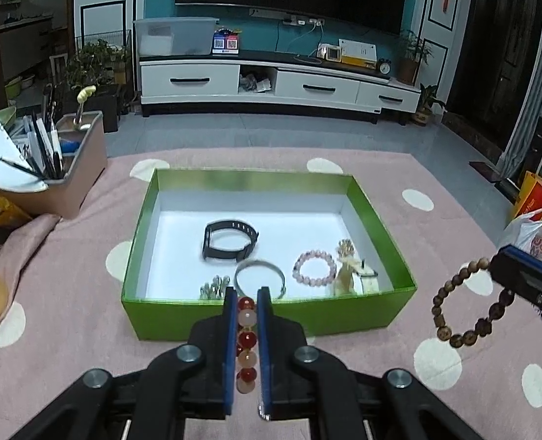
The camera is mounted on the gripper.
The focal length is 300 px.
Which one is farther, camera-wise: the TV stand at (274,85) or the green box at (335,315)? Reply in plain English. The TV stand is further.
delta depth the spot at pixel (157,60) vs the pen tray at (73,171)? Reply in plain English. 112 cm more distance.
Depth check: which is nearer the camera, the spot at pixel (276,44) or the pink polka-dot cloth at (73,300)? Reply in plain English. The pink polka-dot cloth at (73,300) is closer.
